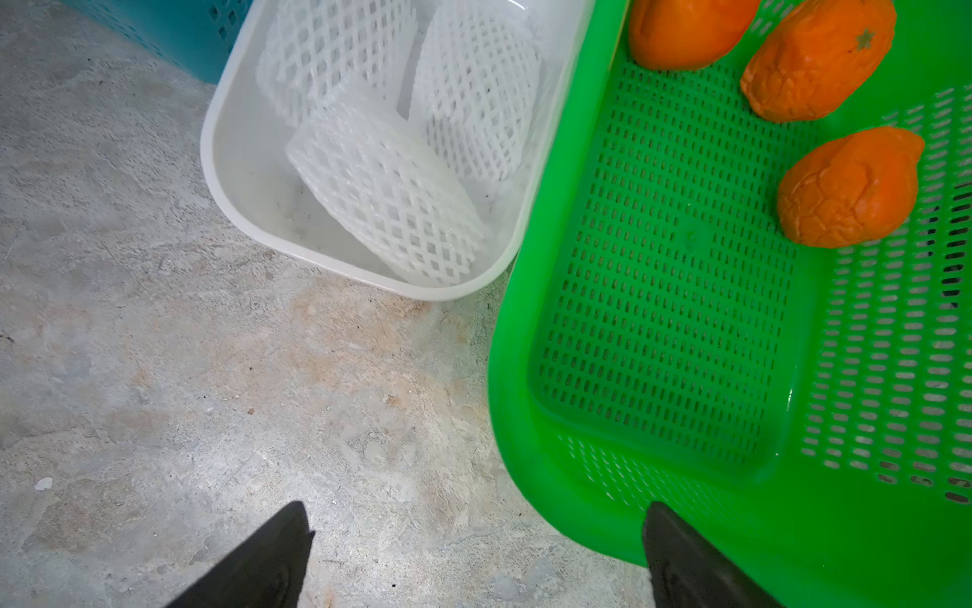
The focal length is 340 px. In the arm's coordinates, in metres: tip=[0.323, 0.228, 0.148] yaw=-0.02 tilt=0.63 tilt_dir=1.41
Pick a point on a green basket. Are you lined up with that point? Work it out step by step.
Green basket: at (525, 474)
Where the gripper would land if lowered vertically: (451, 438)
Error right in the image ≈ 0.025 m
Error up in the image ≈ 0.000 m
Image right, in the arm's axes = (cos(yaw), sin(yaw)) = (cos(-0.02), sin(-0.02)) = (1.000, -0.020)
Image up, in the arm's axes = (-sin(yaw), cos(yaw)) = (0.020, 1.000)
Move = error right * image right + error up * image up = 0.025 * (1.000, -0.020) + 0.000 * (0.020, 1.000) = (0.025, -0.001) m
Goal = tip + move = (0.323, 0.228) + (0.025, -0.001) = (0.348, 0.227) m
Length of the move = sqrt(0.025^2 + (-0.001)^2) = 0.025 m
Lined up (within 0.02 m)? 0.025 >= 0.02, so no
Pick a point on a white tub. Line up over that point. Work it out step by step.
White tub: at (220, 174)
Where the gripper would land if lowered vertically: (451, 438)
Error right in the image ≈ -0.117 m
Error up in the image ≈ 0.125 m
Image right, in the arm's axes = (cos(yaw), sin(yaw)) = (cos(-0.02), sin(-0.02)) = (1.000, -0.020)
Image up, in the arm's axes = (-sin(yaw), cos(yaw)) = (0.020, 1.000)
Move = error right * image right + error up * image up = -0.117 * (1.000, -0.020) + 0.125 * (0.020, 1.000) = (-0.115, 0.127) m
Goal = tip + move = (0.323, 0.228) + (-0.115, 0.127) = (0.208, 0.355) m
Length of the move = sqrt((-0.115)^2 + 0.127^2) = 0.171 m
Lined up before the move (within 0.02 m)? 0.171 >= 0.02, so no
